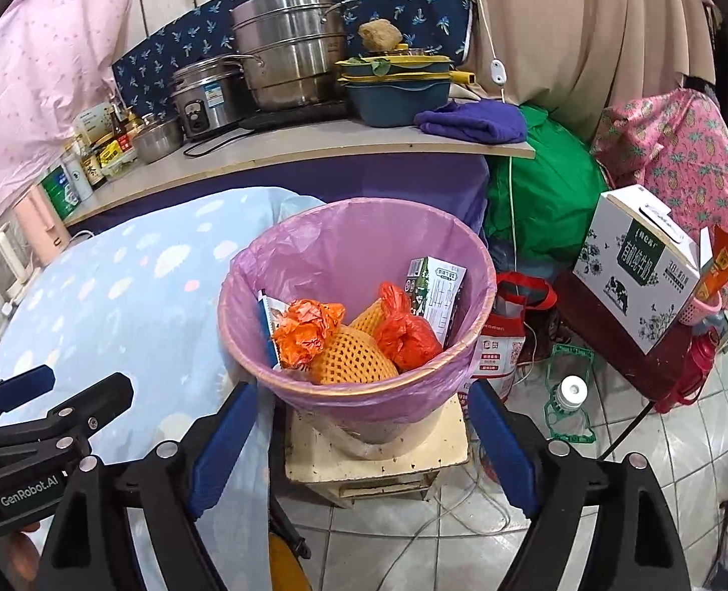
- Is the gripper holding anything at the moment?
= No, its jaws are open and nothing is held between them.
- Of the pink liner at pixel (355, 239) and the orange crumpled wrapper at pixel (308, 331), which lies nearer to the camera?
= orange crumpled wrapper
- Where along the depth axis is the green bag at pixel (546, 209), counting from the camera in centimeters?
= 55.3
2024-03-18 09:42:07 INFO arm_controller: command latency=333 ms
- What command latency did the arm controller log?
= The logged command latency was 333 ms.
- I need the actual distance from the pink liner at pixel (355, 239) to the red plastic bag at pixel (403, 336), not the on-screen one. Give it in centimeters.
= 15.5
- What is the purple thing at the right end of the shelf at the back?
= It looks like a folded purple cloth or towel.
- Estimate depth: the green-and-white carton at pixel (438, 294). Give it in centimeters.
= 29.0
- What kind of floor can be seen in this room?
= The floor is covered in light-coloured tiles.
